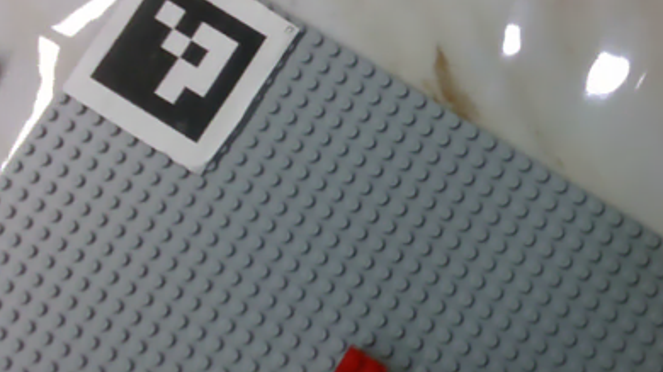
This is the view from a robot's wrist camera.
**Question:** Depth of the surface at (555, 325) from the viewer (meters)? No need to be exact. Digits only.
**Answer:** 0.28

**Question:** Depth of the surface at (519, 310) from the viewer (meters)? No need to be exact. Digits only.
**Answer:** 0.28

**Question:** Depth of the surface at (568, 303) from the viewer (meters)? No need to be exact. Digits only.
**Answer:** 0.28

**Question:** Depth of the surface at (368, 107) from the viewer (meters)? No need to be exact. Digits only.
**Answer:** 0.30

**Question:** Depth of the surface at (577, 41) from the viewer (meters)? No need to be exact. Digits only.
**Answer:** 0.30

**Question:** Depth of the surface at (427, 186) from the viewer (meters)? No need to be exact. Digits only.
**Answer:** 0.29

